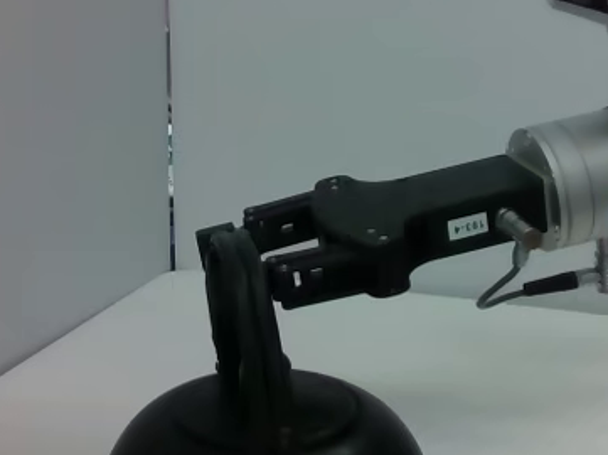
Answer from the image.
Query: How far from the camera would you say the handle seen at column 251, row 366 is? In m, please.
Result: 0.365 meters
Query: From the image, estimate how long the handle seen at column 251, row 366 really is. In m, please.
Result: 0.079 meters
